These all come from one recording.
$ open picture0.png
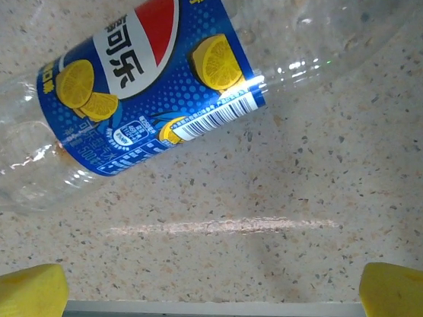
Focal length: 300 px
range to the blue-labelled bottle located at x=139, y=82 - 10.5 cm
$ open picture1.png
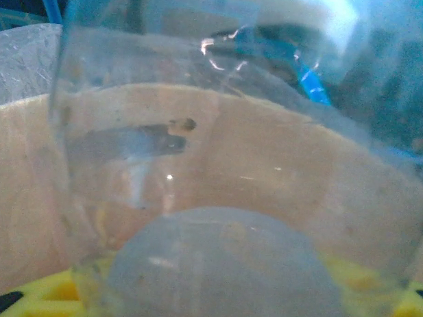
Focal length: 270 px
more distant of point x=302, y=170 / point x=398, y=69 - point x=398, y=69
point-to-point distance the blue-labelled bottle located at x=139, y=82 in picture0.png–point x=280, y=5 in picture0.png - 8.6 cm
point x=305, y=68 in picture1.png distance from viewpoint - 30.0 cm
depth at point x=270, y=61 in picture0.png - 15.1 cm
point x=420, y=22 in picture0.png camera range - 13.7 cm
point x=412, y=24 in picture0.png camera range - 13.8 cm
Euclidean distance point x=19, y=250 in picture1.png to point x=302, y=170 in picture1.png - 17.9 cm
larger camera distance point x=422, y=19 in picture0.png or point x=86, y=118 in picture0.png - point x=422, y=19 in picture0.png
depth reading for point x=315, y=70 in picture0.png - 14.9 cm
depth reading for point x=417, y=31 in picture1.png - 25.4 cm
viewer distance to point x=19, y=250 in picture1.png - 16.4 cm
